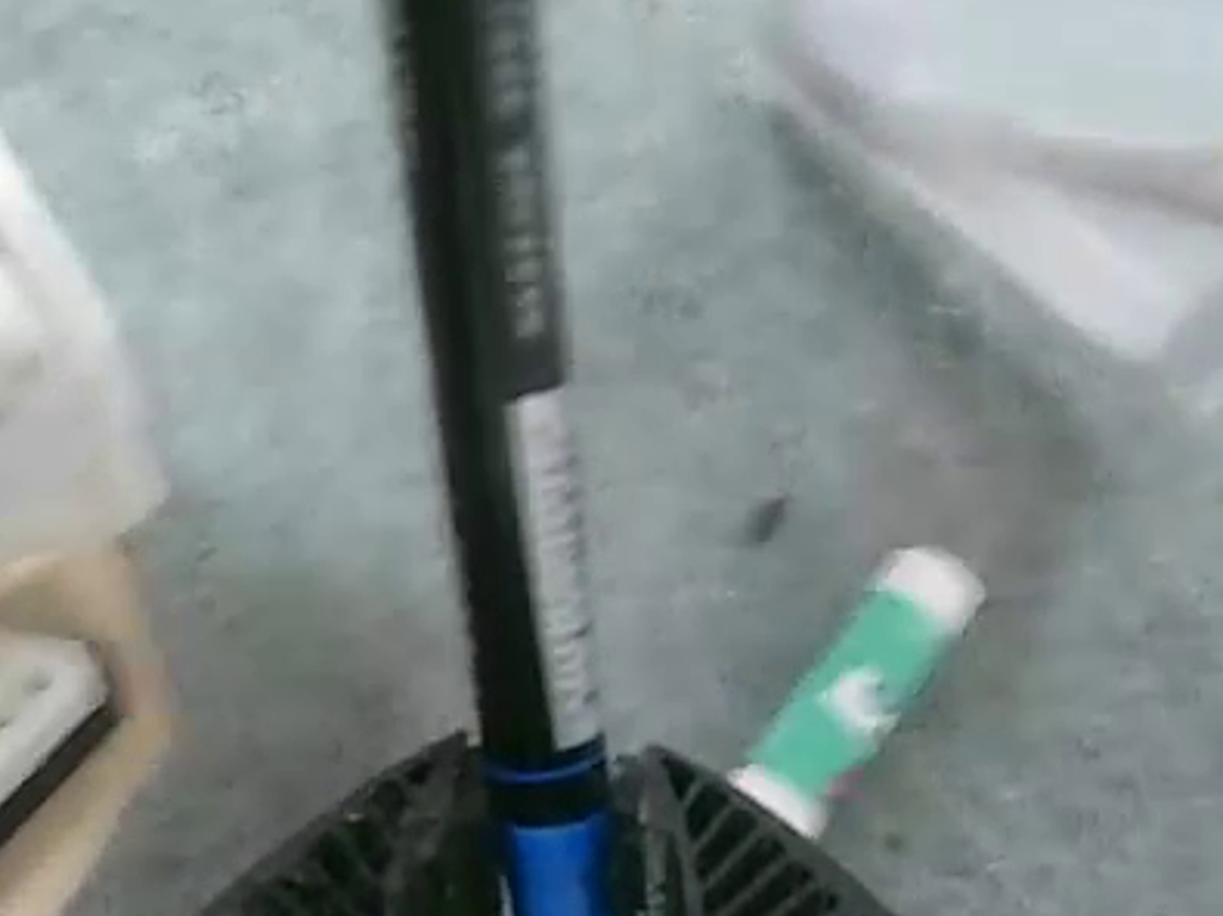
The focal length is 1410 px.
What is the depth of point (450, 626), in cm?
29.3
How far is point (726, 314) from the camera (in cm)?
32.2
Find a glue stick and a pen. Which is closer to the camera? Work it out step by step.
Glue stick: at (856, 691), depth ≈ 28.7 cm
Pen: at (487, 338), depth ≈ 11.0 cm
Comparison: 11.0 < 28.7
Closer: pen
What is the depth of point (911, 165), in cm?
33.7
